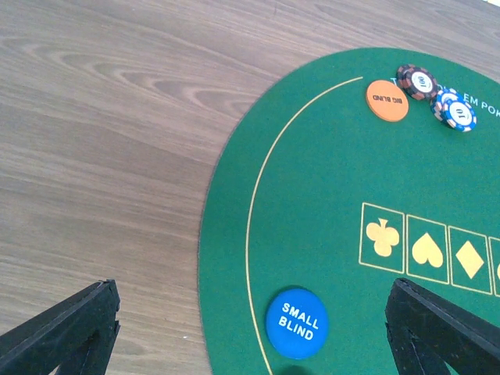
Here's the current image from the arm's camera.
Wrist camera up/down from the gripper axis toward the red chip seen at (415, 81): up
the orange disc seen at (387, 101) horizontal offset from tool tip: 145 millimetres right
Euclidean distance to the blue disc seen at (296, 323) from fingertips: 148 millimetres
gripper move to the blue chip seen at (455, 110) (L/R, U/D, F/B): 219 millimetres right, 10 millimetres up, 257 millimetres forward
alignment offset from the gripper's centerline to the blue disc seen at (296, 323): 34 millimetres right, 113 millimetres down
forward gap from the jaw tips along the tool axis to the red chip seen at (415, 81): 276 millimetres
